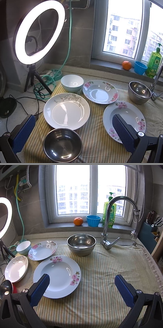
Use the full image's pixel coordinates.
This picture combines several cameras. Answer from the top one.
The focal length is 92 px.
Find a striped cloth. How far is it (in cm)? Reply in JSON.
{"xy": [95, 149], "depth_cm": 24.8}
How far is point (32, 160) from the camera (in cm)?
21.3
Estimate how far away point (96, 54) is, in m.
0.671
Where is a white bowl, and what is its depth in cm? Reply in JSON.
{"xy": [72, 81], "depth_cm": 47.1}
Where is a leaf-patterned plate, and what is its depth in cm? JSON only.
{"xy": [66, 111], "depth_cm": 36.8}
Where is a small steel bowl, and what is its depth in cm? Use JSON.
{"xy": [63, 145], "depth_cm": 24.3}
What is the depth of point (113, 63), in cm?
64.7
